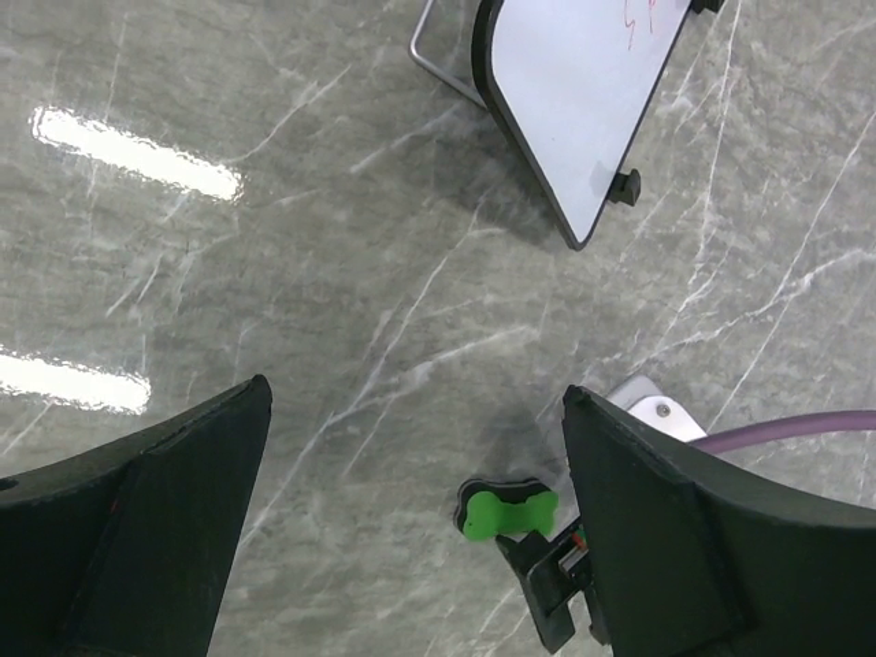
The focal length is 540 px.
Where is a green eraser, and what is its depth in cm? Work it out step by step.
Location: (494, 509)
Edge pixels: (506, 483), (506, 534)
Size in pixels = 534 - 483 = 51 px
Real size ≈ 3.4 cm
Distance = focal length · real size / size in pixels = 540 · 3.4 / 51 = 36.0 cm
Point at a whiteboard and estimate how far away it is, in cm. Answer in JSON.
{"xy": [567, 69], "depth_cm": 22.7}
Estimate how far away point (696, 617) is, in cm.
7.3
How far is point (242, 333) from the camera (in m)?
0.30
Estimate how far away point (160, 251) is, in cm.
27.5
